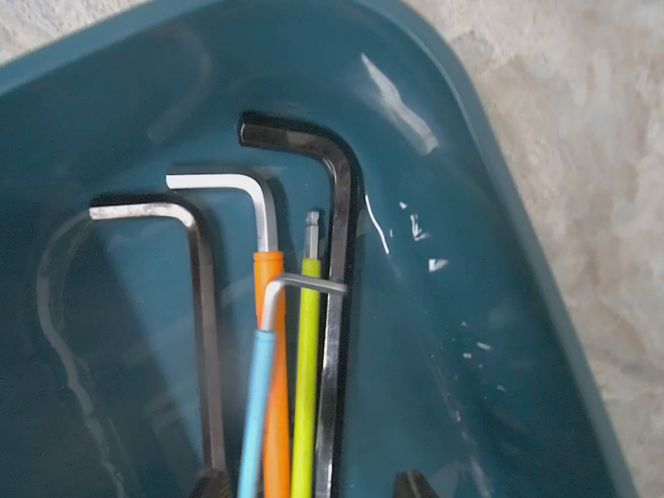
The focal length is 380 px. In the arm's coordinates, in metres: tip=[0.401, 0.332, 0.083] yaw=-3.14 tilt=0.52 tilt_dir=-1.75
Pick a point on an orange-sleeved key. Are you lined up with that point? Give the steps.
Orange-sleeved key: at (277, 440)
Where the gripper would land: (299, 414)
Offset right in the image ~ -0.008 m
Offset up in the image ~ -0.009 m
Image right, in the arm's axes = (cos(yaw), sin(yaw)) = (cos(-3.14), sin(-3.14)) = (-1.000, -0.002)
Image up, in the arm's axes = (-sin(yaw), cos(yaw)) = (0.002, -1.000)
Move = offset right * image right + offset up * image up = -0.008 * (-1.000, -0.002) + (-0.009) * (0.002, -1.000) = (0.008, 0.009) m
Target = tip + move = (0.401, 0.332) + (0.008, 0.009) = (0.409, 0.341) m
Distance to move = sqrt(0.008**2 + 0.009**2) = 0.012 m
Lined up (within 0.02 m)? 0.012 < 0.02, so yes
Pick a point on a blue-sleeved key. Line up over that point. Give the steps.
Blue-sleeved key: at (253, 409)
Where the gripper would land: (299, 414)
Offset right in the image ~ -0.017 m
Offset up in the image ~ 0.003 m
Image right, in the arm's axes = (cos(yaw), sin(yaw)) = (cos(-3.14), sin(-3.14)) = (-1.000, -0.002)
Image up, in the arm's axes = (-sin(yaw), cos(yaw)) = (0.002, -1.000)
Move = offset right * image right + offset up * image up = -0.017 * (-1.000, -0.002) + 0.003 * (0.002, -1.000) = (0.017, -0.003) m
Target = tip + move = (0.401, 0.332) + (0.017, -0.003) = (0.418, 0.329) m
Distance to move = sqrt(0.017**2 + (-0.003)**2) = 0.017 m
Lined up to begin with (within 0.02 m)? 0.017 < 0.02, so yes
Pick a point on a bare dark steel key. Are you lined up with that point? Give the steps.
Bare dark steel key: at (208, 352)
Where the gripper would land: (299, 414)
Offset right in the image ~ -0.037 m
Offset up in the image ~ 0.022 m
Image right, in the arm's axes = (cos(yaw), sin(yaw)) = (cos(-3.14), sin(-3.14)) = (-1.000, -0.002)
Image up, in the arm's axes = (-sin(yaw), cos(yaw)) = (0.002, -1.000)
Move = offset right * image right + offset up * image up = -0.037 * (-1.000, -0.002) + 0.022 * (0.002, -1.000) = (0.037, -0.022) m
Target = tip + move = (0.401, 0.332) + (0.037, -0.022) = (0.438, 0.310) m
Distance to move = sqrt(0.037**2 + (-0.022)**2) = 0.043 m
Lined up (within 0.02 m)? 0.043 >= 0.02, so no
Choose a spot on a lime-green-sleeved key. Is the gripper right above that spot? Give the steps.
Lime-green-sleeved key: at (305, 381)
Where the gripper would land: (299, 414)
Offset right in the image ~ 0.003 m
Offset up in the image ~ 0.012 m
Image right, in the arm's axes = (cos(yaw), sin(yaw)) = (cos(-3.14), sin(-3.14)) = (-1.000, -0.002)
Image up, in the arm's axes = (-sin(yaw), cos(yaw)) = (0.002, -1.000)
Move = offset right * image right + offset up * image up = 0.003 * (-1.000, -0.002) + 0.012 * (0.002, -1.000) = (-0.003, -0.012) m
Target = tip + move = (0.401, 0.332) + (-0.003, -0.012) = (0.398, 0.320) m
Distance to move = sqrt((-0.003)**2 + (-0.012)**2) = 0.012 m
Lined up (within 0.02 m)? 0.012 < 0.02, so yes
